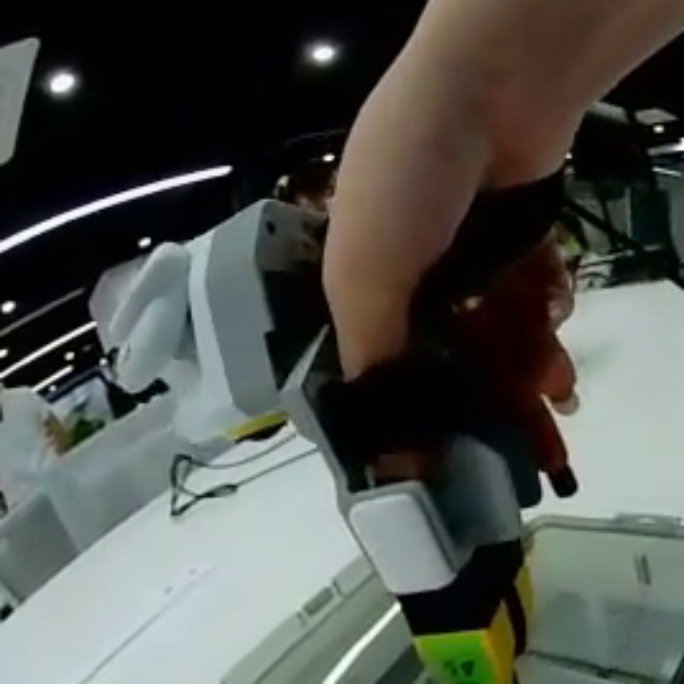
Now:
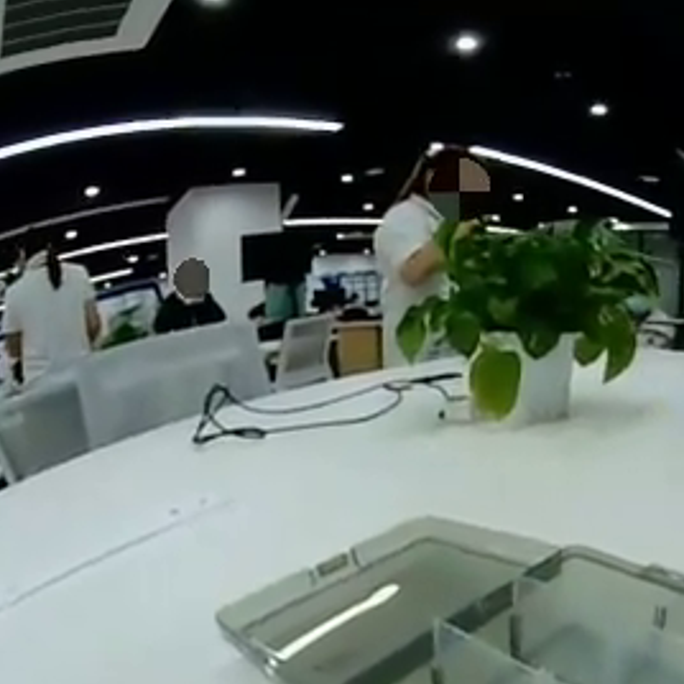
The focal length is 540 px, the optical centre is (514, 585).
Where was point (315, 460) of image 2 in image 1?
[288, 500]
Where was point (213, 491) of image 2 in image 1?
[199, 559]
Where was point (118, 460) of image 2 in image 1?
[107, 555]
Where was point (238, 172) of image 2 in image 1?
[144, 242]
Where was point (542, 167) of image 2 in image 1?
hidden
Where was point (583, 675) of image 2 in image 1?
[574, 646]
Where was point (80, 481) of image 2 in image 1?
[76, 586]
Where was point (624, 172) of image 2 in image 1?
hidden
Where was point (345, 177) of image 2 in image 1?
hidden
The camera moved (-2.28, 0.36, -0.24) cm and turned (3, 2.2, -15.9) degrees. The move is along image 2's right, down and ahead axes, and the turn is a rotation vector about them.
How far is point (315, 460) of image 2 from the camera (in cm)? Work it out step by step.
Match in image 1: (288, 500)
Lens distortion: too large to triangulate
Estimated depth ~ 59.4 cm
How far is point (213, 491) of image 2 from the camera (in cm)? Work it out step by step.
Match in image 1: (199, 559)
Lens distortion: too large to triangulate
Estimated depth ~ 52.3 cm
